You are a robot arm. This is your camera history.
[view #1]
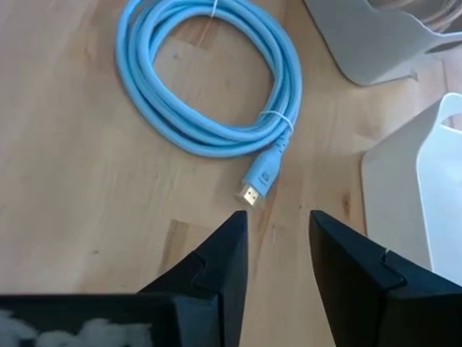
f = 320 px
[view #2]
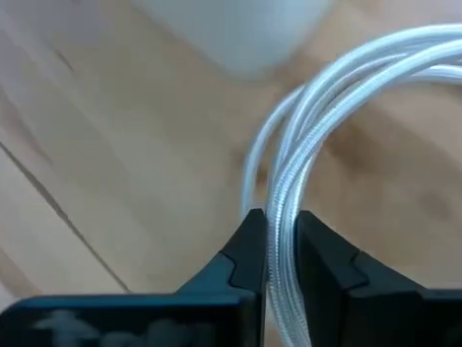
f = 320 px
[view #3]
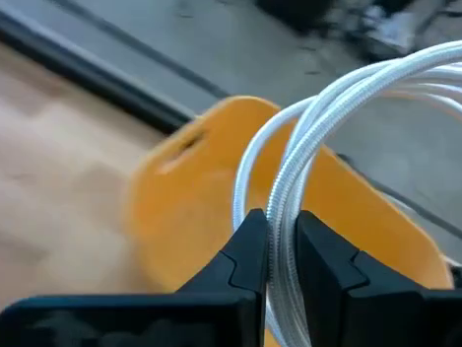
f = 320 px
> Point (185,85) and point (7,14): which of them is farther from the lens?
I'd go with point (185,85).
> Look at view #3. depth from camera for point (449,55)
About 10.2 centimetres from the camera.
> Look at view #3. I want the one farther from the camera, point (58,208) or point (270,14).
I'd go with point (270,14).
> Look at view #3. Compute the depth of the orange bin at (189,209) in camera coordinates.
Around 24.0 centimetres.
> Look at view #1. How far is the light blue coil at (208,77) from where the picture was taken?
That's 23.5 centimetres.
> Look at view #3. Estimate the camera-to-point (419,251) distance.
23.1 centimetres, roughly.
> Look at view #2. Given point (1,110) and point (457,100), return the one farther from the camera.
Point (1,110) is the farther one.
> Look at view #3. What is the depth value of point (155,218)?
I'd say 22.1 centimetres.
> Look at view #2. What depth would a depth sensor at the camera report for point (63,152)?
Looks like 17.0 centimetres.
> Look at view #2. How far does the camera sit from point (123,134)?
16.6 centimetres, roughly.
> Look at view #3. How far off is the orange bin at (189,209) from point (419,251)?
It's about 17.6 centimetres.
